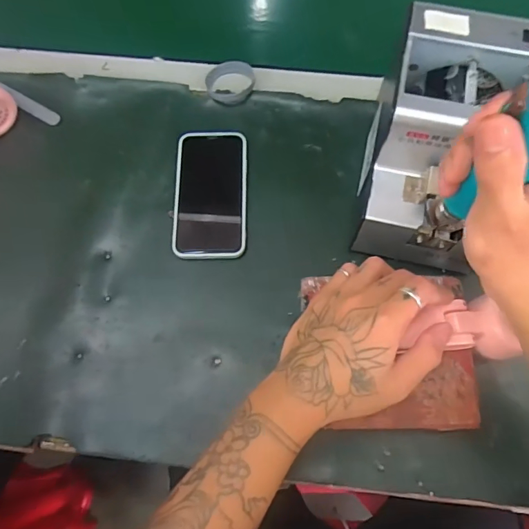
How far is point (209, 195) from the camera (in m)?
0.465
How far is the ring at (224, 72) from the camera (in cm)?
51.7
